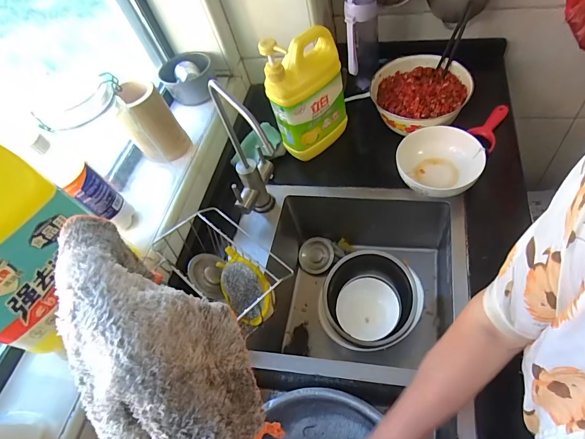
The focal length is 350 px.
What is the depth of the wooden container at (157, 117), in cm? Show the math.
Edge pixels: (123, 82), (175, 161)
Real span ~ 16.6 cm
Span in pixels = sqrt((175 - 123)**2 + (161 - 82)**2) = 95 px
Depth = focal length * real span / span in pixels = 350 * 16.6 / 95 = 61.2 cm
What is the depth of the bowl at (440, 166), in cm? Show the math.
Edge pixels: (395, 161), (486, 161)
Real span ~ 17.2 cm
Span in pixels = 486 - 395 = 91 px
Depth = focal length * real span / span in pixels = 350 * 17.2 / 91 = 66.2 cm
